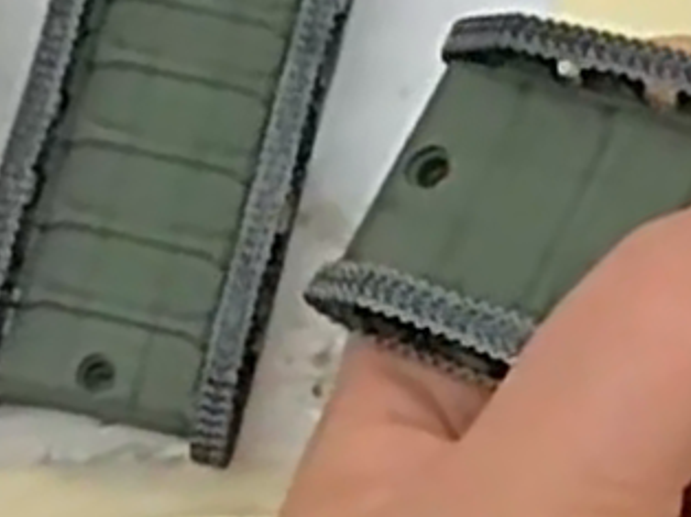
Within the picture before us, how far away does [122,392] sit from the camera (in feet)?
0.835

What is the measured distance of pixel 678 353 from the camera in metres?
0.167

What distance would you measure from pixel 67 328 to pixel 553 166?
87mm

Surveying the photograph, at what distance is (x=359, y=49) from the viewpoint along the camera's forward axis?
278 millimetres

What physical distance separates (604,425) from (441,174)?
5.7 cm

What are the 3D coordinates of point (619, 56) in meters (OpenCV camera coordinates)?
(0.033, -0.024, 0.202)

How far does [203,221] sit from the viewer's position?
0.854ft

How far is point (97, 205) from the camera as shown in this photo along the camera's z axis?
10.29 inches

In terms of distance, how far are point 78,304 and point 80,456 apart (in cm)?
2.4

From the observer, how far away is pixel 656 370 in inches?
6.58

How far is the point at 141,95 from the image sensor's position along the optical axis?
265mm

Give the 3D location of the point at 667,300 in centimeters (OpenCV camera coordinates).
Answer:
(3.2, 0.4, 16.8)

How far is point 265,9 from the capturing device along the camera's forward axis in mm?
268

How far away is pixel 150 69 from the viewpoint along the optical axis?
0.266 metres

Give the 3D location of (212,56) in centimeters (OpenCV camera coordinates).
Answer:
(-2.1, -3.2, 26.6)
